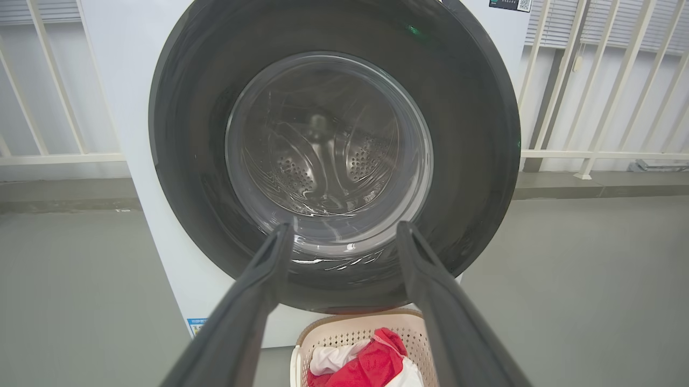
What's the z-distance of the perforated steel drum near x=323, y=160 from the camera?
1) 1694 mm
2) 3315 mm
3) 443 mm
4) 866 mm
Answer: 3
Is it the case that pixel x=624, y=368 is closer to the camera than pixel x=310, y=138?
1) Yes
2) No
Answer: 2
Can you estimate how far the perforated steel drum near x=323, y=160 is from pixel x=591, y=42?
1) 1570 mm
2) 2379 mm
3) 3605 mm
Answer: 1
